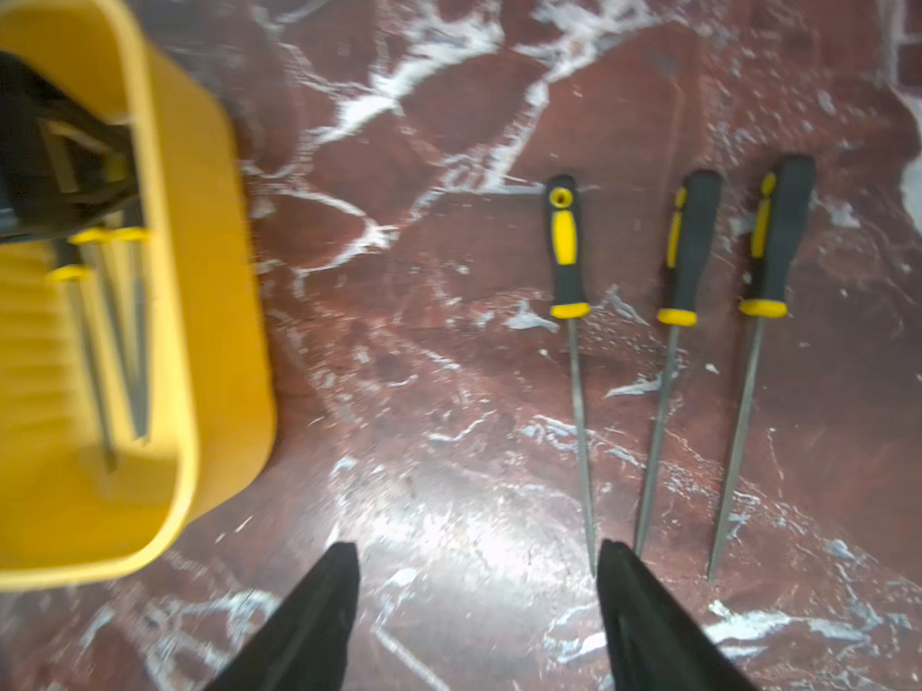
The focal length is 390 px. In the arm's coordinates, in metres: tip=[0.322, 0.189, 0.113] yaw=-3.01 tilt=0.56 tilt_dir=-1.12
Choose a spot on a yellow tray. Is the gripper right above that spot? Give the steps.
Yellow tray: pixel (37, 521)
Where the gripper would land: (517, 463)
Error right in the picture ≈ -0.254 m
Error up in the picture ≈ -0.034 m
Picture right, in the arm's axes = (cos(yaw), sin(yaw)) = (cos(-3.01), sin(-3.01)) = (-0.991, -0.131)
Picture up, in the arm's axes = (-sin(yaw), cos(yaw)) = (0.131, -0.991)
Move = error right × picture right + error up × picture up = -0.254 × (-0.991, -0.131) + (-0.034) × (0.131, -0.991) = (0.247, 0.067) m
Target = tip + move = (0.322, 0.189) + (0.247, 0.067) = (0.569, 0.256) m
Distance to move = √(0.247² + 0.067²) = 0.256 m
Lined up (within 0.02 m)? 0.256 ≥ 0.02, so no
